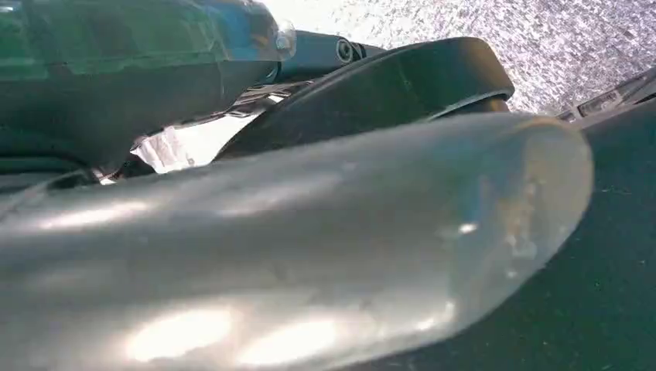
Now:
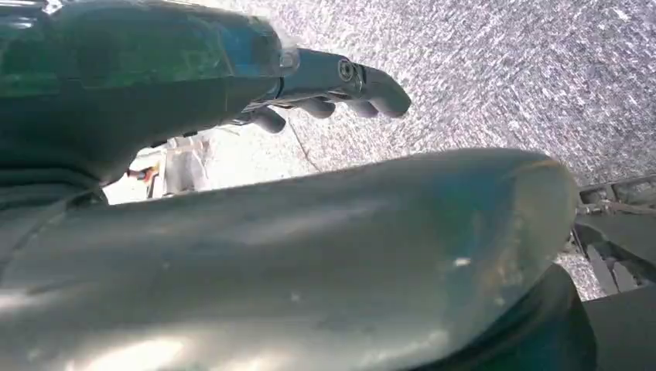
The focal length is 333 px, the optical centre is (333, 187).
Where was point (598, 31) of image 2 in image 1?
out of view
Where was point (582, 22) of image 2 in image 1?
out of view
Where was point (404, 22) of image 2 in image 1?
out of view
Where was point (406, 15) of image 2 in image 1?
out of view
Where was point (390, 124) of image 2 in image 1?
hidden
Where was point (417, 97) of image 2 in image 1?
hidden
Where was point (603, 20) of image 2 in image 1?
out of view
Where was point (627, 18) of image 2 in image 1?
out of view
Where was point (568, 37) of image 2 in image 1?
out of view
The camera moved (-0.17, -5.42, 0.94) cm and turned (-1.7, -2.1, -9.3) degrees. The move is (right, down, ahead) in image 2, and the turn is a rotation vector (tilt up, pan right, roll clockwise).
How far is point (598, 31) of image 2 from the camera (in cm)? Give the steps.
In image 1: out of view, so can't triangulate
Depth: about 28.5 cm
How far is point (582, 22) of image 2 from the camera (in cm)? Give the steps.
In image 1: out of view, so can't triangulate
Depth: about 29.3 cm
